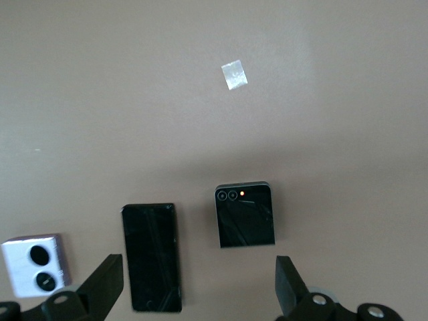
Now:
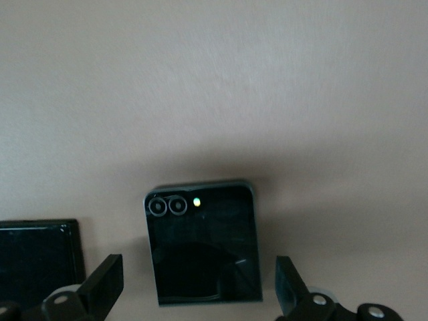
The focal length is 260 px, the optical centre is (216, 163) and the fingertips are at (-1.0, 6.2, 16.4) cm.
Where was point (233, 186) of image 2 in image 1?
[260, 185]
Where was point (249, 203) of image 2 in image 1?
[268, 194]
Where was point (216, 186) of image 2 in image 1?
[251, 185]
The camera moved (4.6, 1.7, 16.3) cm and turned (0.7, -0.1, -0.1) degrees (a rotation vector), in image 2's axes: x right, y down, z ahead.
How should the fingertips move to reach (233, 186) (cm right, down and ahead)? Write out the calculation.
Same point in image 1: (260, 185)
Lens distortion: small, but there's too little parallax to triangulate reliably
Depth ≈ 16.2 cm
Right of the camera = (x − centre x) × depth ÷ focal length = (233 − 216) × 16.2 ÷ 260 = 1.1 cm
Down from the camera = (y − centre y) × depth ÷ focal length = (186 − 163) × 16.2 ÷ 260 = 1.4 cm
Offset = (right, down, depth) − fingertips = (1.1, 1.4, 16.2) − (-1.0, 6.2, 16.4) = (2.1, -4.8, -0.2) cm
Between the fingers? no
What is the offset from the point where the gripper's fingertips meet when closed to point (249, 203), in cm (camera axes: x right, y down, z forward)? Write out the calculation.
Same point in image 1: (268, 194)
Lens distortion: small, but there's too little parallax to triangulate reliably
Depth ≈ 16.2 cm
Right of the camera = (x − centre x) × depth ÷ focal length = (249 − 216) × 16.2 ÷ 260 = 2.1 cm
Down from the camera = (y − centre y) × depth ÷ focal length = (203 − 163) × 16.2 ÷ 260 = 2.5 cm
Offset = (right, down, depth) − fingertips = (2.1, 2.5, 16.2) − (-1.0, 6.2, 16.4) = (3.1, -3.7, -0.2) cm
Between the fingers? no
